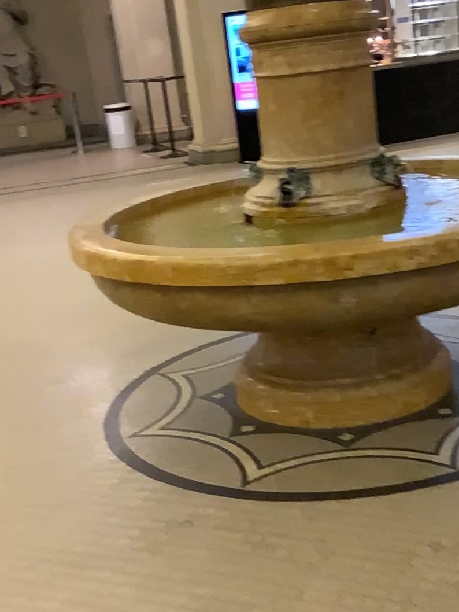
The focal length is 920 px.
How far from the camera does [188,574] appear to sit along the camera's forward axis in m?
2.56

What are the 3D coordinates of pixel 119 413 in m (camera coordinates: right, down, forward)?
(-0.44, 0.44, 3.77)

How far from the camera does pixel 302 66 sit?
3.25 metres

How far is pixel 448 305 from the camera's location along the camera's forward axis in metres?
2.83

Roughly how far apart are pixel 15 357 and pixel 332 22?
94.7 inches

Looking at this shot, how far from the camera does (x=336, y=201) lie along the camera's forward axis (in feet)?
10.9

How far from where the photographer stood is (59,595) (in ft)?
8.35

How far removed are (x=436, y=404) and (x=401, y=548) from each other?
925 millimetres

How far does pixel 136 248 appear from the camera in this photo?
10.4 feet

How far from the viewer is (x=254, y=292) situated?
2736mm

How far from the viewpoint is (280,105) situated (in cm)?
334

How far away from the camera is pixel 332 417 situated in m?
3.29

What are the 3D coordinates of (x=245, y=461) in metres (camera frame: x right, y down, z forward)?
(0.06, 0.54, 3.19)

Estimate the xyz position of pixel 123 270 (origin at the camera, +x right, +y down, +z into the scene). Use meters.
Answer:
(-0.33, -0.11, 2.96)

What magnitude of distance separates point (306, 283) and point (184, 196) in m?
1.69
